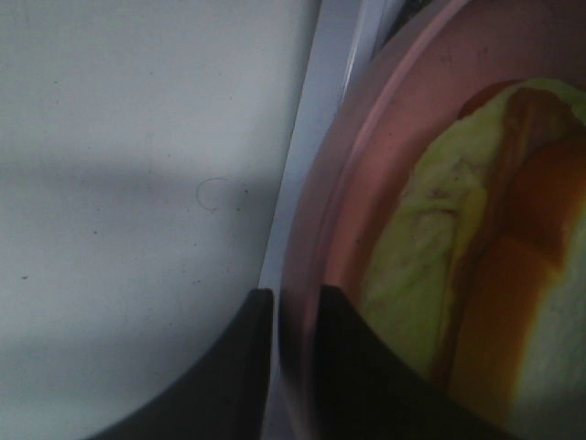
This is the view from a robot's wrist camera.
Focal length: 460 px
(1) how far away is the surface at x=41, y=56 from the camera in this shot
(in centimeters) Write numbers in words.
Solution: Fifteen centimetres.
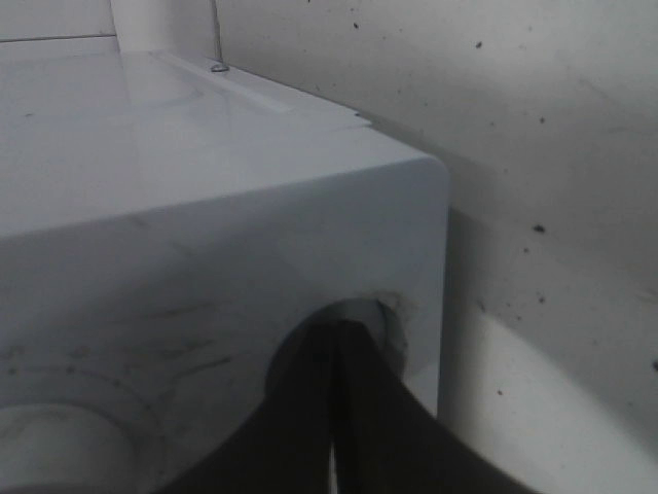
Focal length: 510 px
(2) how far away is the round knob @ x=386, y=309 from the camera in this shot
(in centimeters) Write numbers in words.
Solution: Twelve centimetres.
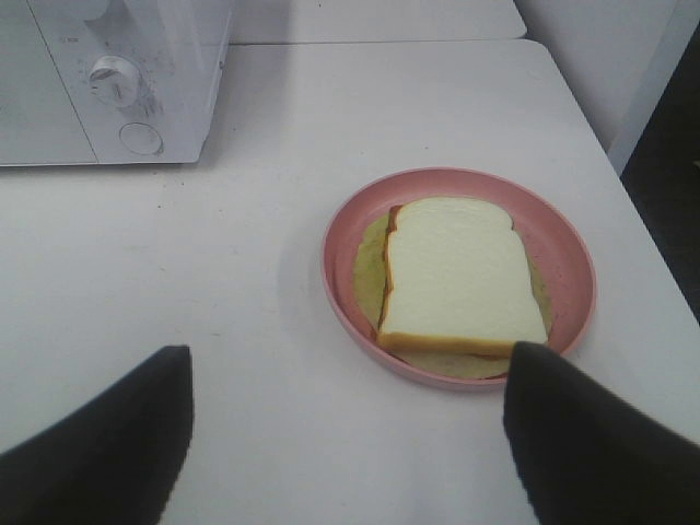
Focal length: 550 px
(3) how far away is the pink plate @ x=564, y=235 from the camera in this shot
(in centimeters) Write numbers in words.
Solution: Forty-five centimetres.
